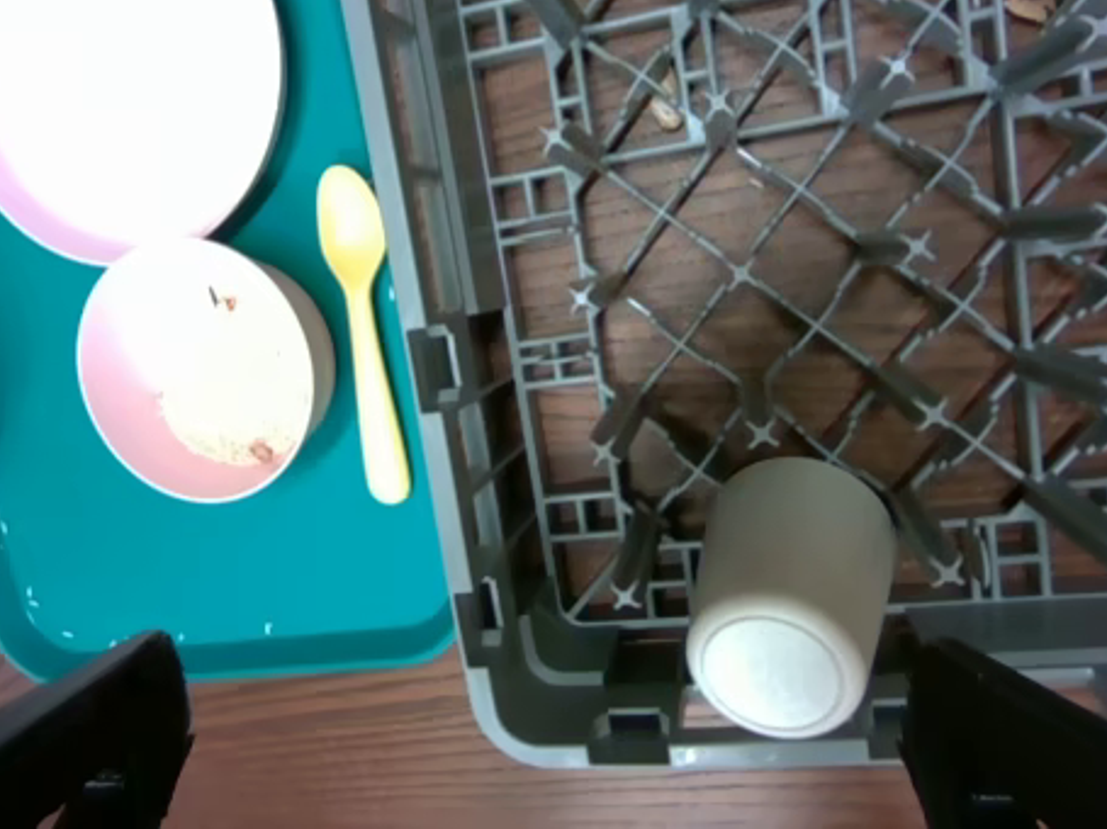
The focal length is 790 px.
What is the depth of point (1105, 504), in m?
0.309
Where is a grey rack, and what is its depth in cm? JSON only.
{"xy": [1081, 429], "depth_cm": 30.5}
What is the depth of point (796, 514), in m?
0.282
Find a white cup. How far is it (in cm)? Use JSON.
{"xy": [801, 533], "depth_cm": 27.2}
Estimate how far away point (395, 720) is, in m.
0.418
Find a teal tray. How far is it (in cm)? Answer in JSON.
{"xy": [288, 582], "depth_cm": 41.6}
